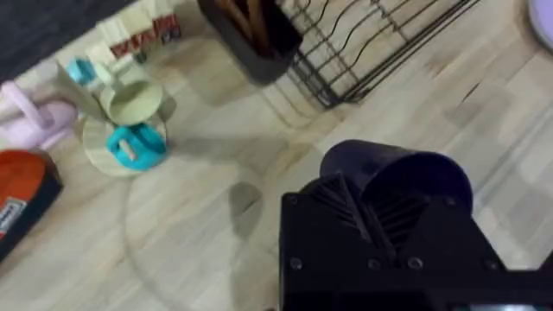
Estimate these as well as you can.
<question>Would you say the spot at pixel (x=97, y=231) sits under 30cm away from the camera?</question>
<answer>No.</answer>
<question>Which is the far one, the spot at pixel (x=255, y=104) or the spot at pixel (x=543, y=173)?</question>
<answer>spot at pixel (x=543, y=173)</answer>
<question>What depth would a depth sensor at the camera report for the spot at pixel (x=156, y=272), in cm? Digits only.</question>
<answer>40.2</answer>
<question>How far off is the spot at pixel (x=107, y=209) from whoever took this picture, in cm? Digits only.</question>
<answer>40.2</answer>
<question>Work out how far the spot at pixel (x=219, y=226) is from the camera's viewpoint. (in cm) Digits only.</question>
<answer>42.3</answer>
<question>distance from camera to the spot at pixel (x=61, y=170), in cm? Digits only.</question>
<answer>39.9</answer>
